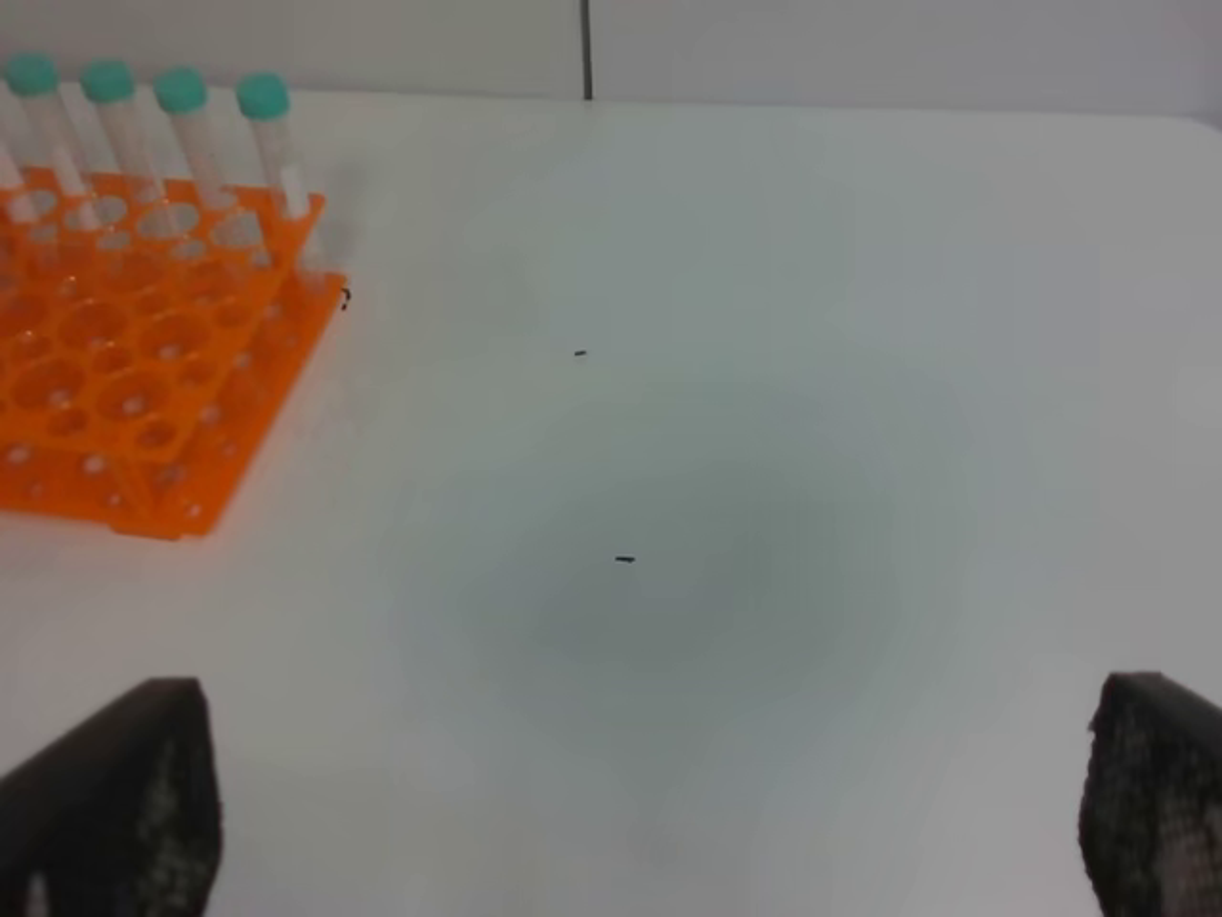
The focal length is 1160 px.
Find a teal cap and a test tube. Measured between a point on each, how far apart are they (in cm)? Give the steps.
Teal cap: pixel (260, 94), depth ≈ 49.5 cm
Test tube: pixel (31, 75), depth ≈ 49.4 cm
Difference in the image plane ≈ 9.6 cm
Depth difference = 49.5 - 49.4 = 0.1 cm
Distance = √(difference in the image plane² + depth difference²) = √(9.6² + 0.1²) = 9.6 cm
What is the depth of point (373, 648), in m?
0.445
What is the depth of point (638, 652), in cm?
44.3
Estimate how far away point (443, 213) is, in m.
0.624
